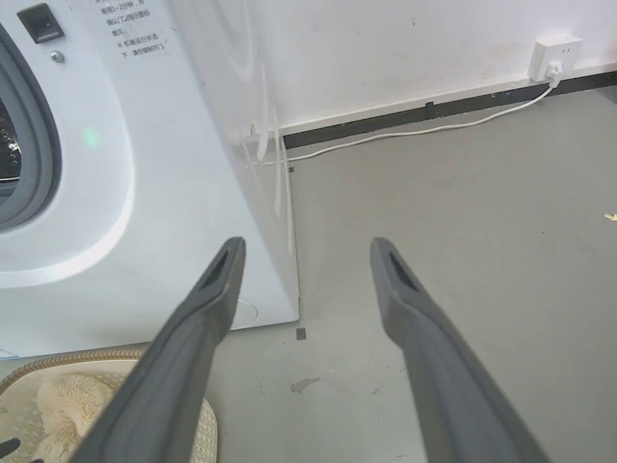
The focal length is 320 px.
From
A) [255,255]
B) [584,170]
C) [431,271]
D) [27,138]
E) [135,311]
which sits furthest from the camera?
[584,170]

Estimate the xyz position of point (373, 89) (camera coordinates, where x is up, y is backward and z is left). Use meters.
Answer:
(0.357, -0.788, -0.163)

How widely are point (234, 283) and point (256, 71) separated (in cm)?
51.6

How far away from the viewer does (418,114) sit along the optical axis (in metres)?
0.832

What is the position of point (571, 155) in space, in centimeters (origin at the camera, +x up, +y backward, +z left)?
(16.6, -68.6, -57.6)

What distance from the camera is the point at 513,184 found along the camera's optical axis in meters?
0.663

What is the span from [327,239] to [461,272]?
0.256 metres

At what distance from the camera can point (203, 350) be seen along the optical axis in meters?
0.072

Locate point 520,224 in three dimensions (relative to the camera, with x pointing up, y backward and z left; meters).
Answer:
(0.014, -0.598, -0.399)

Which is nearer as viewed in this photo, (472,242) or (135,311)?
(135,311)

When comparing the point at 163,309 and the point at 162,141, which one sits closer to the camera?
the point at 162,141

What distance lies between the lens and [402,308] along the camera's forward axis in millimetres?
83

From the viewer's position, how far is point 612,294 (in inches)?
19.09

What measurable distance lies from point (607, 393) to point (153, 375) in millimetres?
573

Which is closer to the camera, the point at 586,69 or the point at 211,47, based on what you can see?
the point at 211,47

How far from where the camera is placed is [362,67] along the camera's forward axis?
0.747 m

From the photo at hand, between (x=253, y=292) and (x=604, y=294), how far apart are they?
0.541 metres

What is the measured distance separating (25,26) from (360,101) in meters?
0.721

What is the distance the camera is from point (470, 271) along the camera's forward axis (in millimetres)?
556

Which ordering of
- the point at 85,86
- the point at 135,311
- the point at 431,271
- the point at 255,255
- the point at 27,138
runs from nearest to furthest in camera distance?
1. the point at 85,86
2. the point at 27,138
3. the point at 255,255
4. the point at 135,311
5. the point at 431,271

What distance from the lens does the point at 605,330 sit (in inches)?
17.89

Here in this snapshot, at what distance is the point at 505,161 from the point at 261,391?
69.4cm

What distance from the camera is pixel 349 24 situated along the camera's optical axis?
67.7 centimetres
